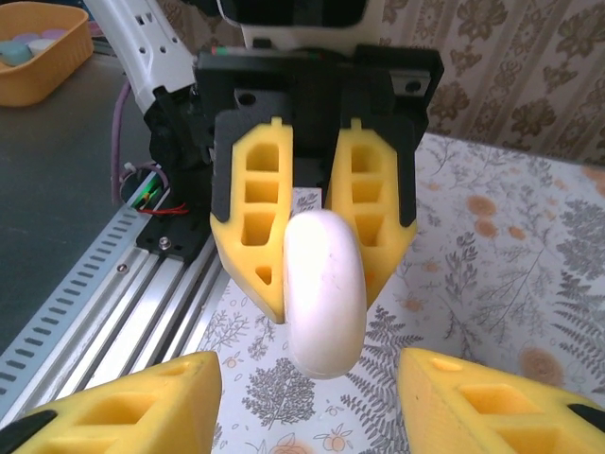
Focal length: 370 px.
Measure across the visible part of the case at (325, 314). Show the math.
Real size: about 4.7 cm
Opposite edges: (325, 210), (325, 378)
Size in the image = 378 - 210 = 168 px
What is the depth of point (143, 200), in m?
0.456
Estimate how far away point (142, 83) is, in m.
0.341
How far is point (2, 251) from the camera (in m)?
0.400
